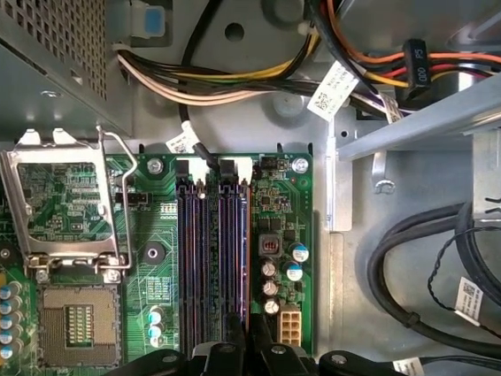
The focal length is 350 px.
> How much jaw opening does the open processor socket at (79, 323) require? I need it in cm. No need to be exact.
4 centimetres
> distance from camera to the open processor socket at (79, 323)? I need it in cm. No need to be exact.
18 centimetres
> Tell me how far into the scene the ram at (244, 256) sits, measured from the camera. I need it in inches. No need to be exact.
6 inches
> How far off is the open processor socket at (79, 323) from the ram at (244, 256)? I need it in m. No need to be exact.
0.09 metres
